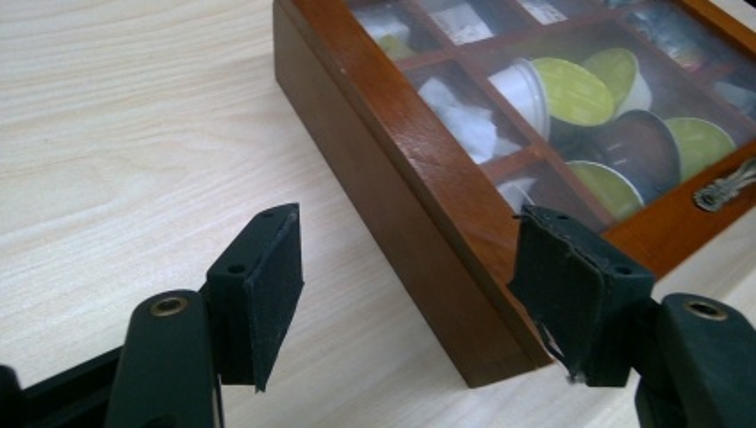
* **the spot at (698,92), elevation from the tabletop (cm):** 5.1
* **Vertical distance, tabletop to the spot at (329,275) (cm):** 0.0
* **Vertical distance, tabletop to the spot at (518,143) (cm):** 5.1
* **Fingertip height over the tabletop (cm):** 6.4
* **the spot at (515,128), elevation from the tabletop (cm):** 5.1
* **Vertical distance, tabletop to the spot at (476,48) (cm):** 5.0
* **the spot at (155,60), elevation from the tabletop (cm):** 0.0
